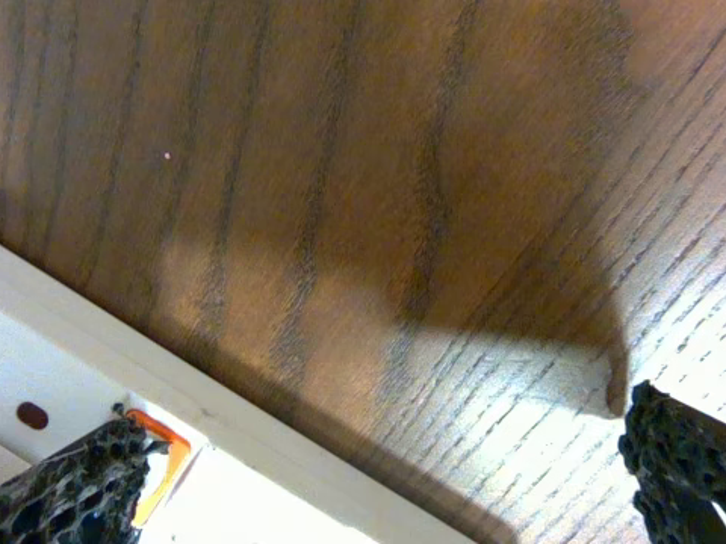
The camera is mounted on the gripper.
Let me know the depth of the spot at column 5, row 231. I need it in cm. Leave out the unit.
11.5

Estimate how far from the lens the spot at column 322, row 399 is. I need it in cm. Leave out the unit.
11.4

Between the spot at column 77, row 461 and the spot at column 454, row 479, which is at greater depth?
spot at column 454, row 479

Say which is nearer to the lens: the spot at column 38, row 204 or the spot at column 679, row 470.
spot at column 679, row 470

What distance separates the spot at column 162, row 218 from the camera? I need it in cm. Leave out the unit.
10.7

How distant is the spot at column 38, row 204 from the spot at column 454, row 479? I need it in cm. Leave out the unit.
11.5

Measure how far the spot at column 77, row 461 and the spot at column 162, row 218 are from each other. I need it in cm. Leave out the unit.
5.1

